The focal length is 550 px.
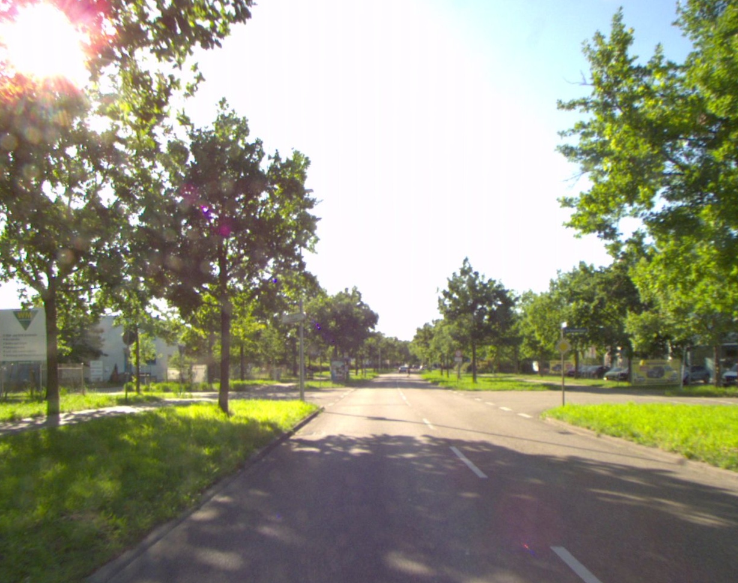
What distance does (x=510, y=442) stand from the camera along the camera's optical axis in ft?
38.5

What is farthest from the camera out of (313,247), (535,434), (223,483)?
(313,247)

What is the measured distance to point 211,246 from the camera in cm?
1505

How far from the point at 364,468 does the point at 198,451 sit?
3.39 m

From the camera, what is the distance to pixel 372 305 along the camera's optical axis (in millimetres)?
71013

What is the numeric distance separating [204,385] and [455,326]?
21.9 meters

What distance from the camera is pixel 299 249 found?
18.6 m

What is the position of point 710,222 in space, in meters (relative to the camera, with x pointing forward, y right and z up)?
(8.84, 5.31, 1.03)

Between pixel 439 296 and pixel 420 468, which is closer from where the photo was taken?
pixel 420 468

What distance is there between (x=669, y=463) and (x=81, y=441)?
37.4 feet

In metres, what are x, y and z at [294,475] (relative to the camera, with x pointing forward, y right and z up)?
(8.37, -1.20, -2.94)

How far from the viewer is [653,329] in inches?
1296

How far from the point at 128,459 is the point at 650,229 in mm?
10164

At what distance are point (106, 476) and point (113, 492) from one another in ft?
2.90

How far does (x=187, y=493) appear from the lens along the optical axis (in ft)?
21.9

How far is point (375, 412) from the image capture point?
1970cm

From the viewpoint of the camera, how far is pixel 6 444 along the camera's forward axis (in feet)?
33.7

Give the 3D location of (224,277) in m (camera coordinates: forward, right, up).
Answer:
(16.30, -4.27, 0.33)

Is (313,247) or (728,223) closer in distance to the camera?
(728,223)

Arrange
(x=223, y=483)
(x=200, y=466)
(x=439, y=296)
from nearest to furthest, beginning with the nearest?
(x=223, y=483) < (x=200, y=466) < (x=439, y=296)

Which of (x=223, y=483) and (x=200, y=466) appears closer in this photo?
(x=223, y=483)

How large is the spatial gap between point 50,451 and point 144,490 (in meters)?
4.67

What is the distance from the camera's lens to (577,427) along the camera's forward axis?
13.5m
